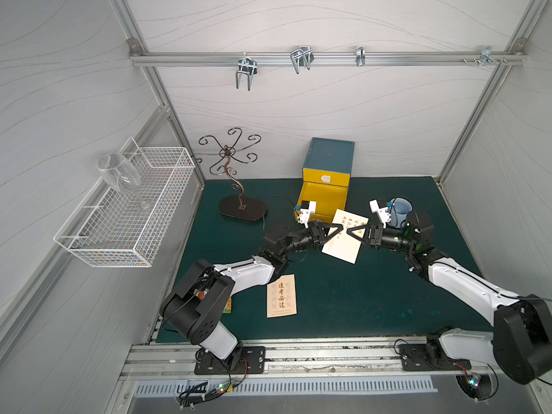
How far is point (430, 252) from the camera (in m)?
0.655
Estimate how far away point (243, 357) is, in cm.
74.7
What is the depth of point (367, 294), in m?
0.874
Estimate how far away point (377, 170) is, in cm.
121.5
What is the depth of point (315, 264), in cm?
73.0
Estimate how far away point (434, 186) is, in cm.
123.5
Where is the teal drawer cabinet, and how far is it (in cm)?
(326, 154), 102.7 cm
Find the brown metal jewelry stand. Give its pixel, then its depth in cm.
(243, 207), 111.2 cm
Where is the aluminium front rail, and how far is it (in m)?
(158, 361), 0.768 m
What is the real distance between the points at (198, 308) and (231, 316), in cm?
42.9
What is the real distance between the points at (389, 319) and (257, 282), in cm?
48.0
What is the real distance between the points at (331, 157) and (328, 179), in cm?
10.0
